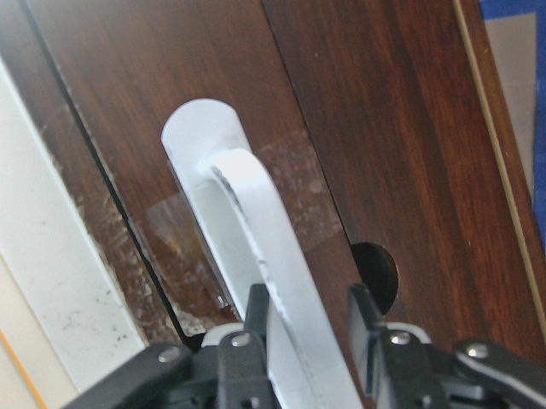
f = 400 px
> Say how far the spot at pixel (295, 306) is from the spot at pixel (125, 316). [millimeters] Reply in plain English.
Straight-line distance, the spot at pixel (295, 306) to the spot at pixel (125, 316): 65mm.
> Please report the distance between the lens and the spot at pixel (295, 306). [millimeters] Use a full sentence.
Relative to the camera, the spot at pixel (295, 306) sits at a depth of 129mm.
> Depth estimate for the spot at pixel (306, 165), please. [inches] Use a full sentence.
From the lens, the spot at pixel (306, 165) is about 6.5in away.
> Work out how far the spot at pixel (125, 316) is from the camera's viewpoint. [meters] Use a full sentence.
The spot at pixel (125, 316) appears at a camera distance of 0.147m.
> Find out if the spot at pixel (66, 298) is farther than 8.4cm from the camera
Yep
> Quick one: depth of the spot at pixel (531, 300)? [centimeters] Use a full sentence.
The estimated depth of the spot at pixel (531, 300) from the camera is 21.9cm.
